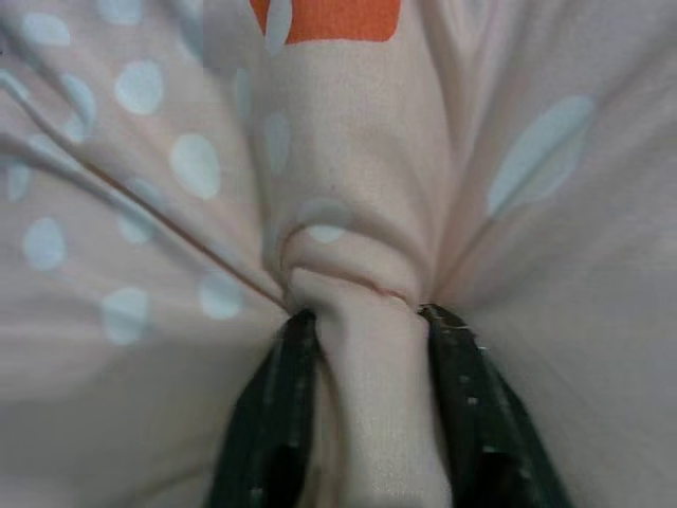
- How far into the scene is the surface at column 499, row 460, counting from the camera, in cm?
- Maybe 6.8 cm.
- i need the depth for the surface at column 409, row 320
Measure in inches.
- 3.5 in, roughly.
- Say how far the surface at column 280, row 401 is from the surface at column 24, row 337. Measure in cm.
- That's roughly 7.4 cm.
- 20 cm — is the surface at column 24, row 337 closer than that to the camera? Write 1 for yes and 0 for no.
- 1
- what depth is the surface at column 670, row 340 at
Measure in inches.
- The surface at column 670, row 340 sits about 2.9 in away.
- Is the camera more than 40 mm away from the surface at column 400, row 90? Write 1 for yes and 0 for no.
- 1
